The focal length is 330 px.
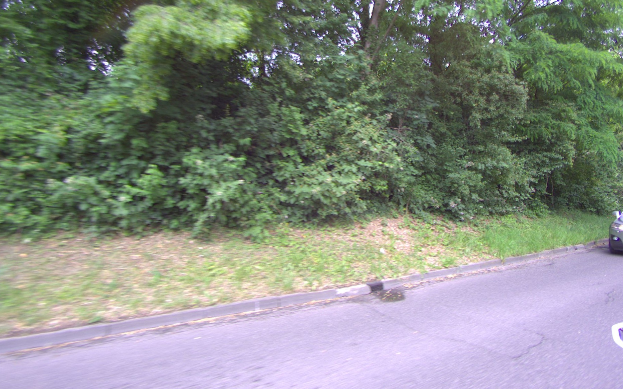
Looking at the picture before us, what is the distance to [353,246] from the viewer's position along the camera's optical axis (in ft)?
21.6

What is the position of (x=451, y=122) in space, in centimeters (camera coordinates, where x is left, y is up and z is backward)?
(-458, 226, -1069)

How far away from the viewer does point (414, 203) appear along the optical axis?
9.67 meters

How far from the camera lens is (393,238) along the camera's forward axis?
7.61 meters

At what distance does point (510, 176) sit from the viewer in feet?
33.9

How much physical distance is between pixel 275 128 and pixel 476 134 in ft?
24.9

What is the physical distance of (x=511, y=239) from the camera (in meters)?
8.89

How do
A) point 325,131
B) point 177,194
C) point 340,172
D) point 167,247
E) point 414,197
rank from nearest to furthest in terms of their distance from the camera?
1. point 167,247
2. point 177,194
3. point 340,172
4. point 325,131
5. point 414,197

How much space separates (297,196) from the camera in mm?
6859

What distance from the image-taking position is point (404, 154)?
29.3ft

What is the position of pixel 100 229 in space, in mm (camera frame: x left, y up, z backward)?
(3289, -530, -5094)

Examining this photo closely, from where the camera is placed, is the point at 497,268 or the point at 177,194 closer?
the point at 177,194

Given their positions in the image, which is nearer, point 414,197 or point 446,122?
point 414,197

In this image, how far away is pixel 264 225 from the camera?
260 inches

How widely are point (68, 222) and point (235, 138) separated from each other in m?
2.94

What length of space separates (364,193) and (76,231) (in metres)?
6.29

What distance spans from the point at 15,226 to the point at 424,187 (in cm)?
962

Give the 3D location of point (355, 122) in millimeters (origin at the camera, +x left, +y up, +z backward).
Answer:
(-1066, 1692, -8002)

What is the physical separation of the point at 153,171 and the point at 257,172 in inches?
98.7

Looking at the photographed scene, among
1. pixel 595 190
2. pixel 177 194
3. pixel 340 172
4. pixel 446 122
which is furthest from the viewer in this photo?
pixel 595 190

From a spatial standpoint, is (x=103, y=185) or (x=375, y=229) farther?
(x=375, y=229)

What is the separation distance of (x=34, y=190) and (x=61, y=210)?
0.44m

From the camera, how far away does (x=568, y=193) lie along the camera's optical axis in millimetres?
18271
